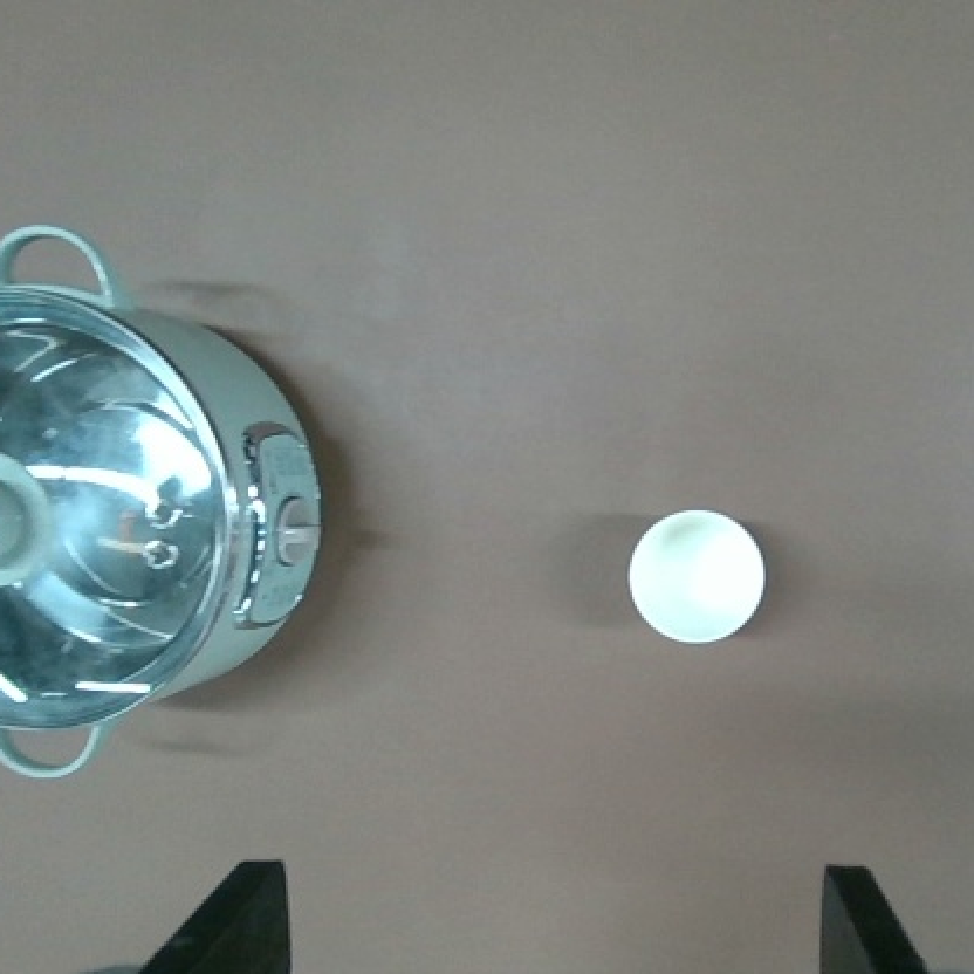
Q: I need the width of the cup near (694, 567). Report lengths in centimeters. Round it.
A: Probably around 8 cm.
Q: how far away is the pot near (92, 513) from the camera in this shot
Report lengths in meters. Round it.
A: Roughly 0.53 m.
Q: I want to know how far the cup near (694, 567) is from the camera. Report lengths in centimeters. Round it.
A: Somewhere near 54 cm.
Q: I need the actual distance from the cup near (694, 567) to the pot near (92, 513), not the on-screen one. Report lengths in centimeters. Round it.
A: That's roughly 35 cm.
